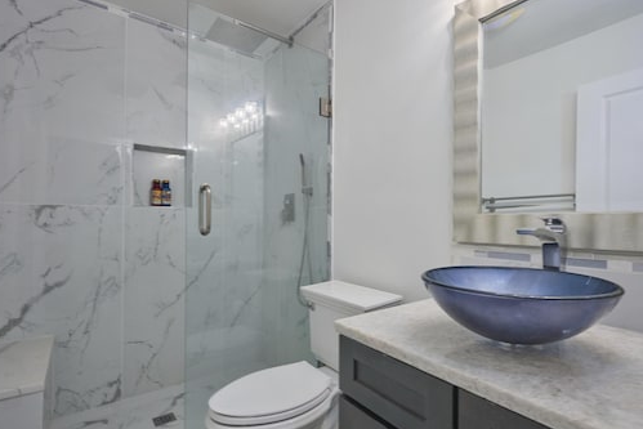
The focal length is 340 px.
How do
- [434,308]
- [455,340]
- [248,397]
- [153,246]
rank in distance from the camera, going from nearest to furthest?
[455,340] < [434,308] < [248,397] < [153,246]

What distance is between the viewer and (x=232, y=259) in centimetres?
200

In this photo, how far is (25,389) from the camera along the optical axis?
1.45 m

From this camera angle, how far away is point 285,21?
2.27 metres

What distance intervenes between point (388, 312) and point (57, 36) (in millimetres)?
2435

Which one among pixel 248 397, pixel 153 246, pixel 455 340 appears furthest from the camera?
pixel 153 246

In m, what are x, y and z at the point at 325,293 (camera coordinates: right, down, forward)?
(0.03, 0.37, 1.61)

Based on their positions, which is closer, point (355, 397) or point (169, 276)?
point (355, 397)

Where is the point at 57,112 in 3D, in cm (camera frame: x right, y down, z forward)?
(-150, -59, 212)

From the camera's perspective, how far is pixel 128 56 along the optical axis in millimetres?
2299

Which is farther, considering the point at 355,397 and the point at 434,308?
the point at 434,308

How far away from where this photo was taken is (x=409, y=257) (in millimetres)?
1466

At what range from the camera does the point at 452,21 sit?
4.16ft

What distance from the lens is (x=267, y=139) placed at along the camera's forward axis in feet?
6.92

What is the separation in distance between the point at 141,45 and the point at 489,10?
2.16 metres

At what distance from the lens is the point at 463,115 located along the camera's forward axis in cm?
121

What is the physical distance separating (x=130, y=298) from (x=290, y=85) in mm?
1674

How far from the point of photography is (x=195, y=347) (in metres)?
1.82

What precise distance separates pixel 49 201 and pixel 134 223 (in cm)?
43

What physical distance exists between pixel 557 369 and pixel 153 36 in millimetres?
2789

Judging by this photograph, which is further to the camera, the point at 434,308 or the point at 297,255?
the point at 297,255

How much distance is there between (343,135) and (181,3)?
4.37 feet

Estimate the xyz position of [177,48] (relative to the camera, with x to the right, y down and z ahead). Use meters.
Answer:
(-0.99, -1.16, 2.47)
